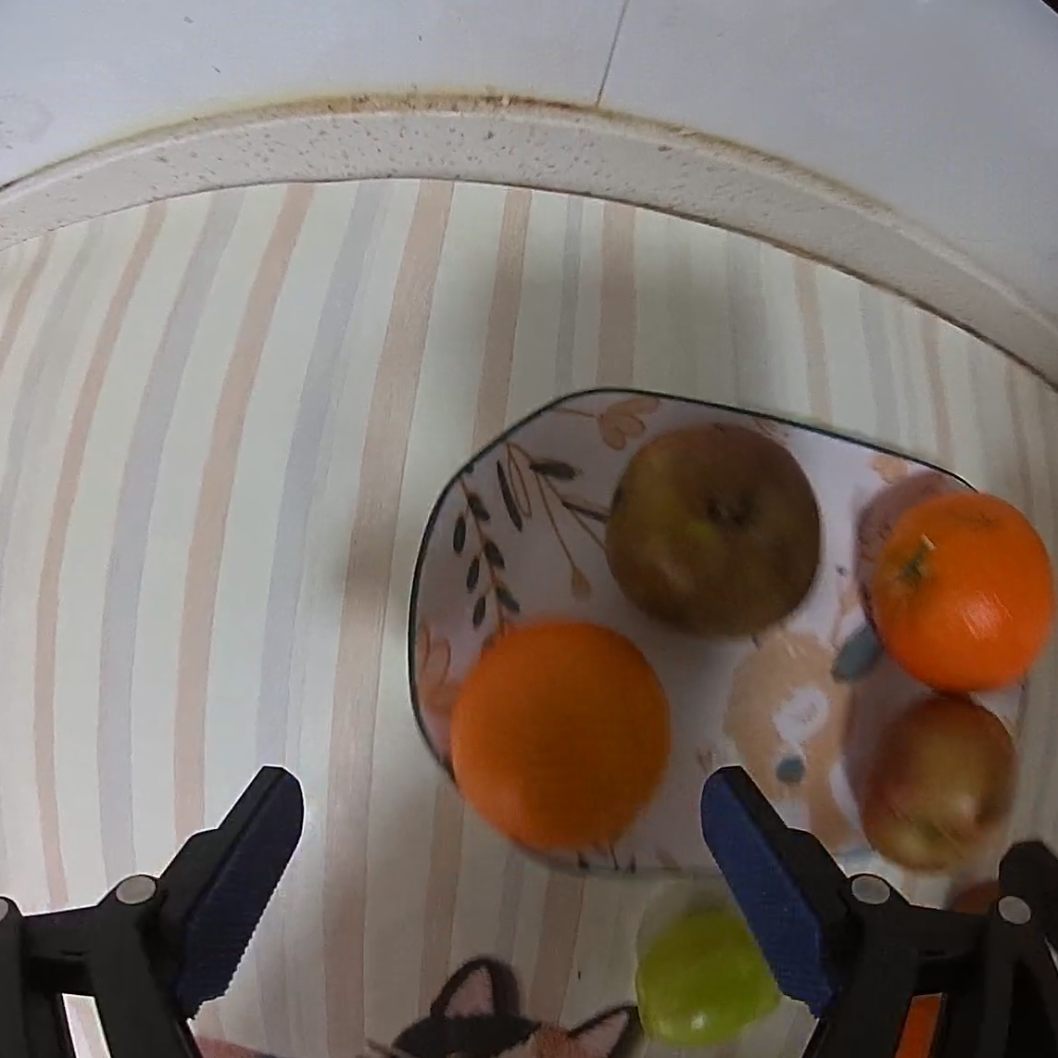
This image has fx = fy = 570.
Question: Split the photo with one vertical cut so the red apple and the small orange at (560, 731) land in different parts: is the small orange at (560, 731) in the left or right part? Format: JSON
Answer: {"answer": "left"}

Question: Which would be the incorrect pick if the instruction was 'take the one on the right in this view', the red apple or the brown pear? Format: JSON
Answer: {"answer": "the brown pear"}

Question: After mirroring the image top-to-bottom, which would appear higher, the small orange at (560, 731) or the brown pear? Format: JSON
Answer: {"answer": "the small orange"}

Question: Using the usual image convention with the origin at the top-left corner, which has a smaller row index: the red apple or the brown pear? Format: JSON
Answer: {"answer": "the brown pear"}

